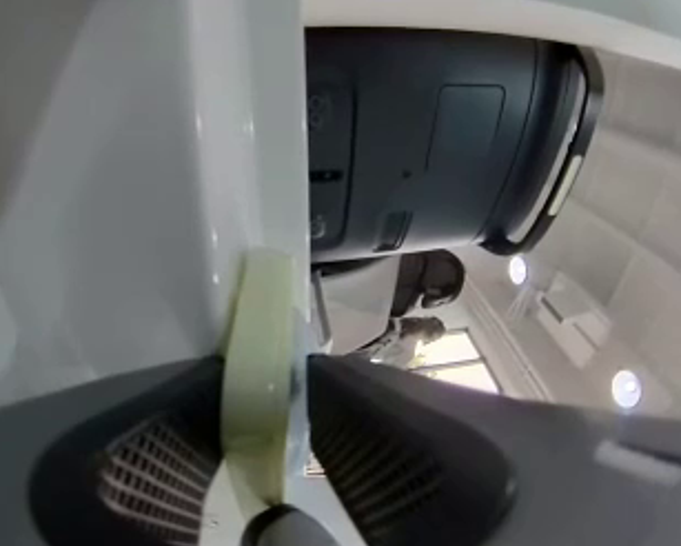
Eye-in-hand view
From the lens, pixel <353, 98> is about 44.3 centimetres away.
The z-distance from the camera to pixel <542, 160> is 58.3 centimetres.
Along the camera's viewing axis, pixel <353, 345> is 138.4 centimetres out.
